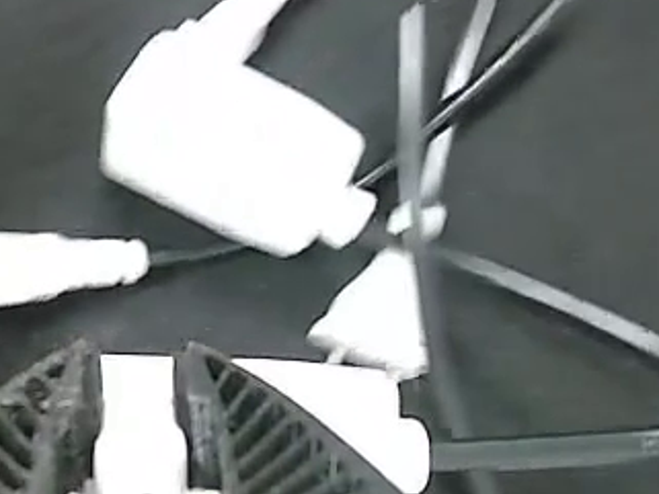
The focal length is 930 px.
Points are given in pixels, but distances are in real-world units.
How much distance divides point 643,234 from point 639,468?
5.5cm

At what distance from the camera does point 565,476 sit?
8.39 inches

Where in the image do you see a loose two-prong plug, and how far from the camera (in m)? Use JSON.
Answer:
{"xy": [7, 271], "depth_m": 0.181}

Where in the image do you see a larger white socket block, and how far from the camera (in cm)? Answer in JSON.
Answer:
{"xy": [233, 150], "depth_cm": 18.5}

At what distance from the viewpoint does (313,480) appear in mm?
103

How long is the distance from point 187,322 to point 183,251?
0.016m

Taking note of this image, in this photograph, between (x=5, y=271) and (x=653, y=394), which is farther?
(x=653, y=394)

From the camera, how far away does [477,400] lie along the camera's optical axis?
0.697 ft

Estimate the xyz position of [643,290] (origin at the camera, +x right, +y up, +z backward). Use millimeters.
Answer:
(72, -10, -229)

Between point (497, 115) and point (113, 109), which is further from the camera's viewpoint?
point (497, 115)

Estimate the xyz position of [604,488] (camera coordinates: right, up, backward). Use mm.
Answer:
(60, -53, -215)

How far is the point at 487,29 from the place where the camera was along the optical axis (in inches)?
9.36

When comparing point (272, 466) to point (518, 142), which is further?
point (518, 142)

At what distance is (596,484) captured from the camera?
0.214 metres

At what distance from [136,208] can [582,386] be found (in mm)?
108

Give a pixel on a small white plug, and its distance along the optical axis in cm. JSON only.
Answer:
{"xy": [376, 322], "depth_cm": 20.0}

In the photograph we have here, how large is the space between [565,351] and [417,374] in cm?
3.7

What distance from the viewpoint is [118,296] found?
197 mm

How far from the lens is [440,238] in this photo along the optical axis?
22.0 cm

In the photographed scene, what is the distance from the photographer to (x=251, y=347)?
202 mm
